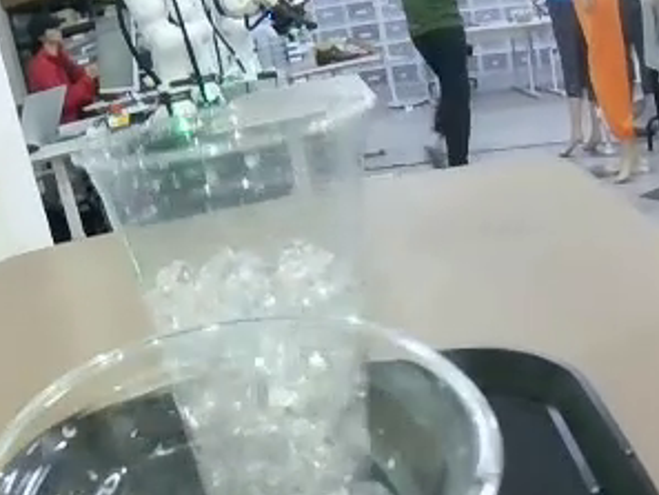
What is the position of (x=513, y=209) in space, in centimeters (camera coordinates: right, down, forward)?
(14.2, -3.1, 61.4)

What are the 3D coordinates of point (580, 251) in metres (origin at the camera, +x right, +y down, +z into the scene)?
(0.161, 0.000, 0.503)

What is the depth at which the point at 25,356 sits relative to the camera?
1.656 ft

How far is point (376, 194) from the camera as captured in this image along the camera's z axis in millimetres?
729

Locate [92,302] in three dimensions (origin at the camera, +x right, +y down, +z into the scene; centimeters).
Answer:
(-17.6, 4.0, 58.4)

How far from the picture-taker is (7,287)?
27.14 inches

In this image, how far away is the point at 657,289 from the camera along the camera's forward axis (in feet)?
1.40

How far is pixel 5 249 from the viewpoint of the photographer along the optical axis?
67.70 inches

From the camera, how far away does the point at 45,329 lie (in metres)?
0.55

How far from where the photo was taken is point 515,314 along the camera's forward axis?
42.6 centimetres

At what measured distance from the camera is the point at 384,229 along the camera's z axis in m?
0.61

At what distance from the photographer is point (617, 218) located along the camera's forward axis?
556mm
